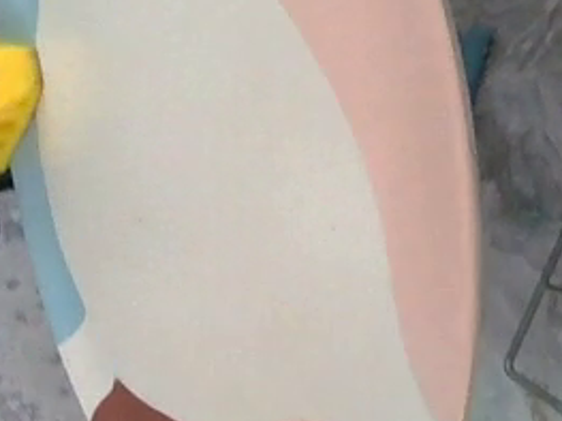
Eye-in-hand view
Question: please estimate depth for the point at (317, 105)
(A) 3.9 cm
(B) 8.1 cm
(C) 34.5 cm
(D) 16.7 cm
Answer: (D) 16.7 cm

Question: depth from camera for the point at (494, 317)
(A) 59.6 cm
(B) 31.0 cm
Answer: (A) 59.6 cm

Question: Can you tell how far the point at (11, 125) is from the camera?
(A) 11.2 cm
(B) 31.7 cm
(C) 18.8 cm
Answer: (B) 31.7 cm

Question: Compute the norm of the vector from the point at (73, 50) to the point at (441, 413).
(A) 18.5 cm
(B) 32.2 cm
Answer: (A) 18.5 cm

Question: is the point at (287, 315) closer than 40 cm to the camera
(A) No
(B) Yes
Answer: (B) Yes

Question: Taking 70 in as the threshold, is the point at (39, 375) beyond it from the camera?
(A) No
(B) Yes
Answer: (A) No

